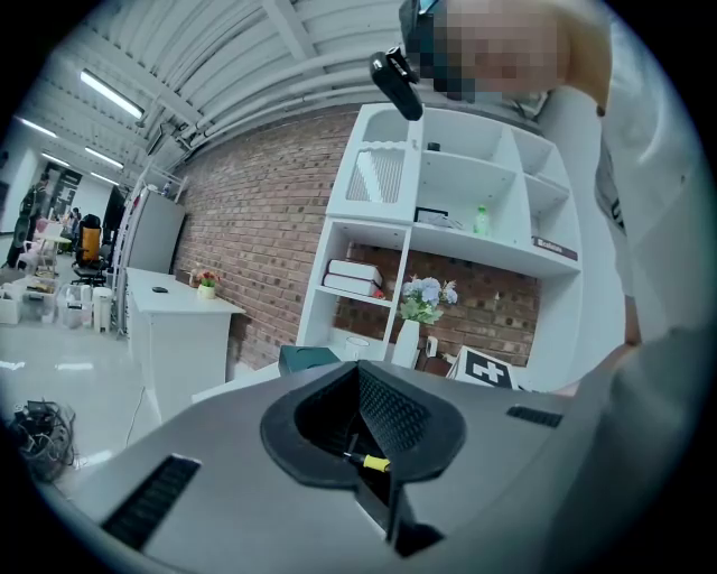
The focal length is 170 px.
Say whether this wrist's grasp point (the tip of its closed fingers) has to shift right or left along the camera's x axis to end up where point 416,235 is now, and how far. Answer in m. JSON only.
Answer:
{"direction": "right", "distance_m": 0.206}

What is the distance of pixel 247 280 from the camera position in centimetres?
103.5

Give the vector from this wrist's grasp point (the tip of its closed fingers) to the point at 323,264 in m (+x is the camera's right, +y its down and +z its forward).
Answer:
(-0.121, -0.111, 0.463)

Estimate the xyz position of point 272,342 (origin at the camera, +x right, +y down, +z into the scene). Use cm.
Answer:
(-50.4, 37.6, 93.0)

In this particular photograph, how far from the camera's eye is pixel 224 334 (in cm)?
84.1

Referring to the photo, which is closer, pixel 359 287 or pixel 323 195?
pixel 359 287

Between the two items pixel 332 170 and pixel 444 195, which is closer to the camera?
pixel 444 195

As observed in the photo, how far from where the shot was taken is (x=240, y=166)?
125.7 centimetres

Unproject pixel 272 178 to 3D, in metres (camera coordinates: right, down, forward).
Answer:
(-0.635, -0.778, 1.100)

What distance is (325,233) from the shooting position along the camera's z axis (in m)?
0.57

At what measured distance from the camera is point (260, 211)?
3.554ft

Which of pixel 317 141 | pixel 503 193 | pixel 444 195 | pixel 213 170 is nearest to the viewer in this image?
pixel 503 193

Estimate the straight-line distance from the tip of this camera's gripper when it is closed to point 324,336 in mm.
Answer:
640

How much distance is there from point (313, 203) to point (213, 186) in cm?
141.6

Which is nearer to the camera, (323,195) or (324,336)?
(324,336)

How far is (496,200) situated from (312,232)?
974 mm

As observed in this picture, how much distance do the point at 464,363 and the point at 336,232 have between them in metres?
0.57

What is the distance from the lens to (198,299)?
0.83 m

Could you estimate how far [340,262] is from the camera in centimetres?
58.8

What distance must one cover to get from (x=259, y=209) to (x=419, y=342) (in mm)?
1344

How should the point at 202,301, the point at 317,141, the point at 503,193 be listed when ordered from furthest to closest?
the point at 317,141
the point at 202,301
the point at 503,193

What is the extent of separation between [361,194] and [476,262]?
1.885ft

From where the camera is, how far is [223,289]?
3.569ft

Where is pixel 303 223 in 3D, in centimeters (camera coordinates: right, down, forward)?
(-32.2, -34.6, 97.3)

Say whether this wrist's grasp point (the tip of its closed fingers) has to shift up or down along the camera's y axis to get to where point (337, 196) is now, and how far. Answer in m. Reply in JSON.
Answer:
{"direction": "up", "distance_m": 0.352}

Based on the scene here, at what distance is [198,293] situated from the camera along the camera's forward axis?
0.91 metres

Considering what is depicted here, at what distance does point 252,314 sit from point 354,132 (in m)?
1.16
